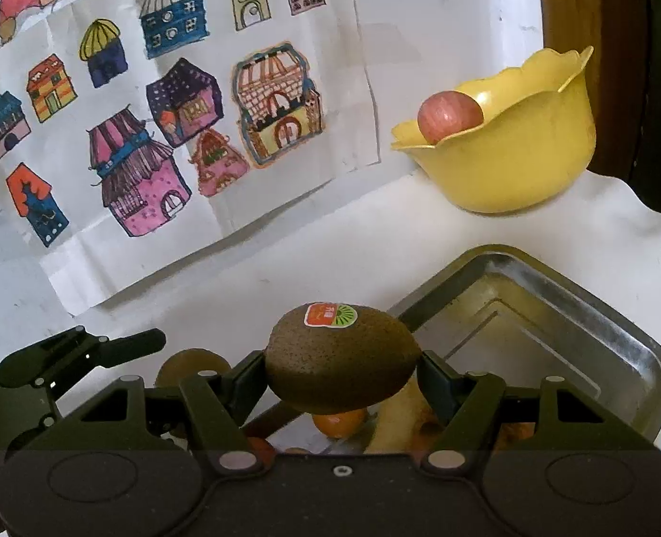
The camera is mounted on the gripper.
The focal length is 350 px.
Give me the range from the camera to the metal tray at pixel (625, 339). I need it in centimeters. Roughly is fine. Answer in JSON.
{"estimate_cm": 18}

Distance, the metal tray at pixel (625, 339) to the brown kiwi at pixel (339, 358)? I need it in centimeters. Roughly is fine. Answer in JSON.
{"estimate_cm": 22}

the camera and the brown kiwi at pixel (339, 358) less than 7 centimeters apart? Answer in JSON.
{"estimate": false}

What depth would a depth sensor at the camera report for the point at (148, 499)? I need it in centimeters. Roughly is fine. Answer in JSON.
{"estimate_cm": 4}

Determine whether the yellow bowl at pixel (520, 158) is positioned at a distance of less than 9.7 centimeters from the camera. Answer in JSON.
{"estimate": false}

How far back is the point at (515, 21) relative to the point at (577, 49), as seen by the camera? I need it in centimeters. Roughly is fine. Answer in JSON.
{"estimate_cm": 5}

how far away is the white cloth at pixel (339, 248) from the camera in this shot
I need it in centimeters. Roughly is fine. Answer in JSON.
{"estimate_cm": 33}

